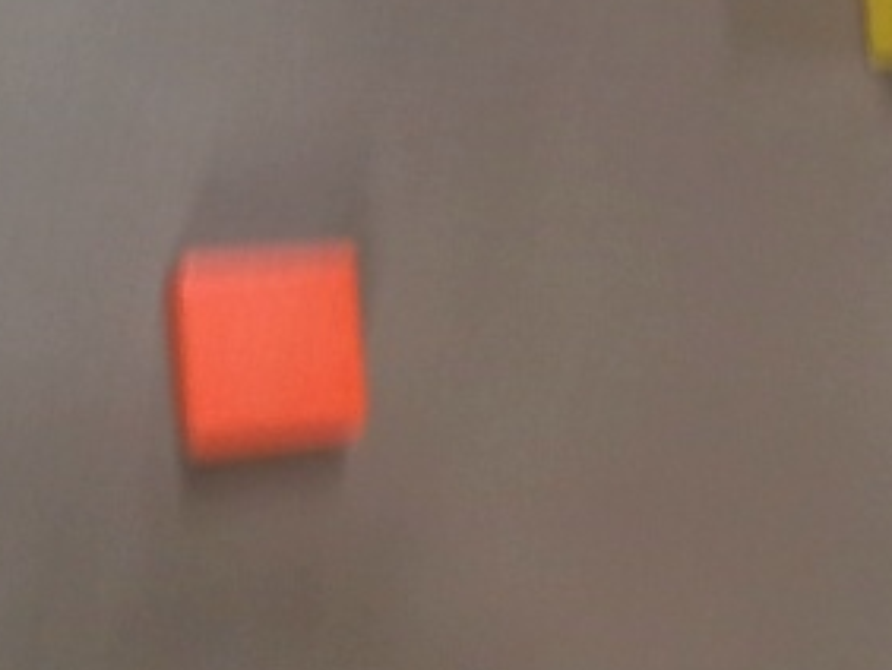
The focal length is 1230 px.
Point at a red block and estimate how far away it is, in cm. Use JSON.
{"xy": [264, 317], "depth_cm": 33.8}
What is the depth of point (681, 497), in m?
0.427
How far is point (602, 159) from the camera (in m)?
0.421
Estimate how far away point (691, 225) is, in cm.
43.1
